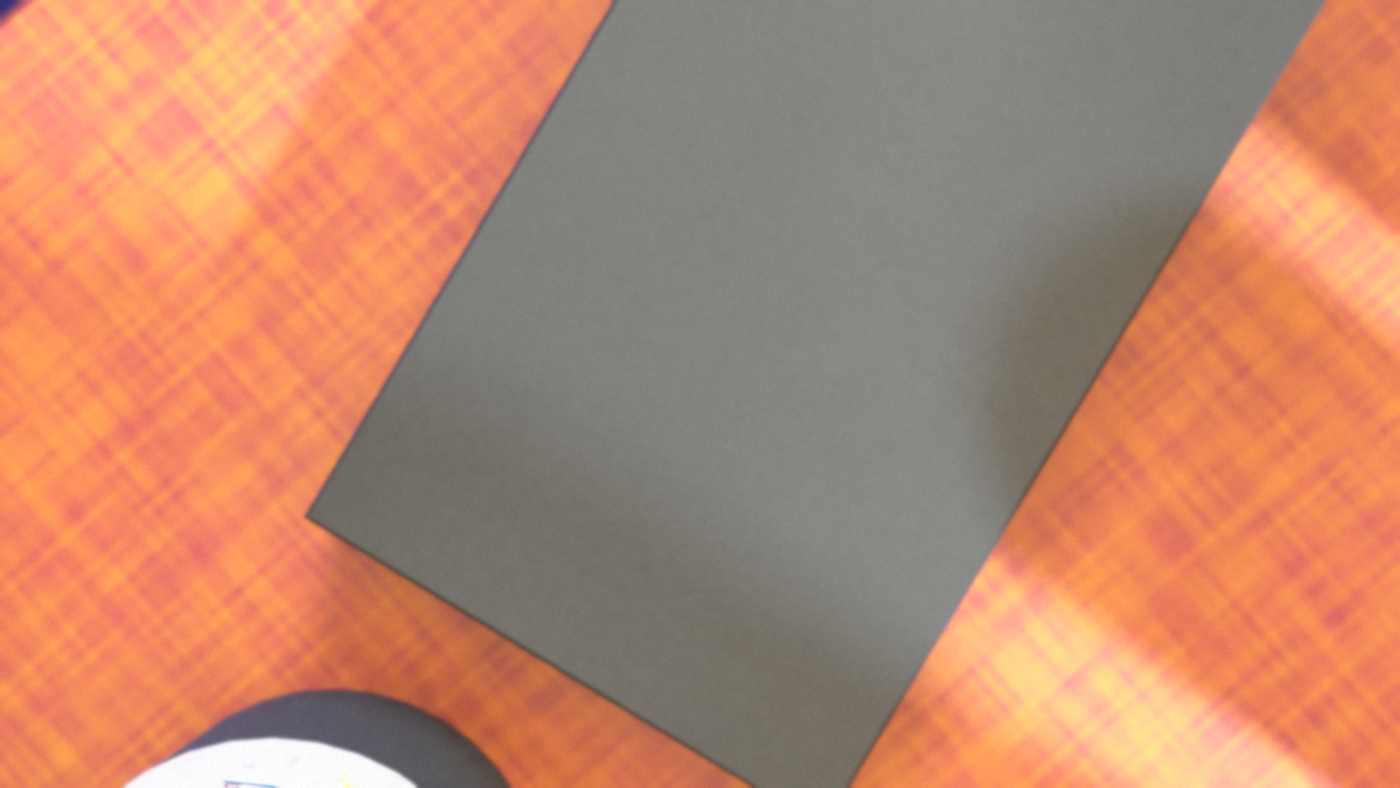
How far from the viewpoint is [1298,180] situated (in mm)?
278

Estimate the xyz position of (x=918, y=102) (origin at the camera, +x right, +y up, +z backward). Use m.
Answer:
(0.035, 0.047, -0.252)

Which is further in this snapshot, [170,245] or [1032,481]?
[170,245]

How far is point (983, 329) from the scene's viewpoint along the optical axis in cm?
25.2

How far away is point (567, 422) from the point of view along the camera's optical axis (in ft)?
0.828

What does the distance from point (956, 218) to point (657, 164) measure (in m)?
0.049

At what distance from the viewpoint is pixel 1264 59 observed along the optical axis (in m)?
0.251

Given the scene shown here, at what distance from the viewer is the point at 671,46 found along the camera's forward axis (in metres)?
0.252

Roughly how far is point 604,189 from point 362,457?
0.058 meters

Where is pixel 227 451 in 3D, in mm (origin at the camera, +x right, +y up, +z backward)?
(-84, -10, -279)

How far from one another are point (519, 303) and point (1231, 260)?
126 millimetres

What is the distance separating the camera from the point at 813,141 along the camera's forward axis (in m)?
0.252

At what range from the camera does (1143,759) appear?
0.279 m

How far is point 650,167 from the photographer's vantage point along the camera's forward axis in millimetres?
252

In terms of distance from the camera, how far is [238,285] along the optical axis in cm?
27.9

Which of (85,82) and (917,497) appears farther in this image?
(85,82)

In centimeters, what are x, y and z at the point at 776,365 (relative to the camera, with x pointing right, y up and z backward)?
(1.2, 0.5, -25.2)

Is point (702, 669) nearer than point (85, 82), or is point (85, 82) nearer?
point (702, 669)

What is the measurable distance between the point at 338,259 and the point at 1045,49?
12.7 centimetres

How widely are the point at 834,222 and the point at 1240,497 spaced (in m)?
0.091

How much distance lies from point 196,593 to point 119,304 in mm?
53
